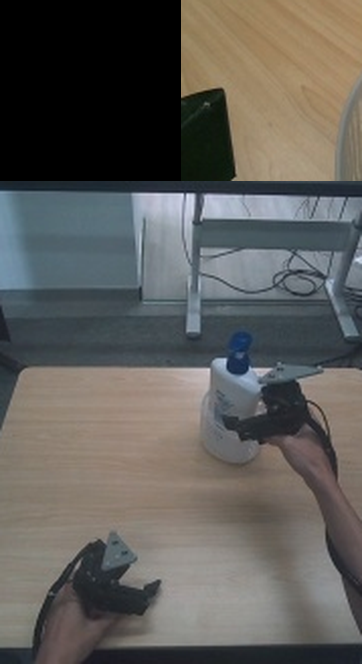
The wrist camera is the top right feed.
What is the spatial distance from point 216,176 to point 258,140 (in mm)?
196

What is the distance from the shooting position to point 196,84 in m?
0.328

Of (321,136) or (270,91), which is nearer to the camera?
(321,136)

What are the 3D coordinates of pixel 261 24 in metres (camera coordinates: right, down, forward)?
(-0.007, -0.058, 0.357)

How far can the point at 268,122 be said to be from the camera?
28.9 centimetres

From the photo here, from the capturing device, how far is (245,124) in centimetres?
29.3

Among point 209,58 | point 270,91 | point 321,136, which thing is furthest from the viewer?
point 209,58

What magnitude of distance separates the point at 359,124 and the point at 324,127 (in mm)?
101

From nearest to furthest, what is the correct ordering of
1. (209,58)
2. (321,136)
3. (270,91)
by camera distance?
(321,136) < (270,91) < (209,58)

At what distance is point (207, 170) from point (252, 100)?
22.2 cm

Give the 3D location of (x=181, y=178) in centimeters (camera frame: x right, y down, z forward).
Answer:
(-1.5, 1.5, 7.6)

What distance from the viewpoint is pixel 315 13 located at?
0.353 metres

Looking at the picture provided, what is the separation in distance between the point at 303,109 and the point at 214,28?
0.124 metres

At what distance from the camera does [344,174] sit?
6.11 inches

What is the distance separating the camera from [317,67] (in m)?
0.311

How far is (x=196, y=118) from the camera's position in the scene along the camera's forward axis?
0.265 feet

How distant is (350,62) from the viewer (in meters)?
0.307

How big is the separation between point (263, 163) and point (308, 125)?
0.039m

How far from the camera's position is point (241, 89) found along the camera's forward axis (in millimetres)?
314

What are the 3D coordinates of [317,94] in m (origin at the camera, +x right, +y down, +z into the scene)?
(0.034, 0.003, 0.294)
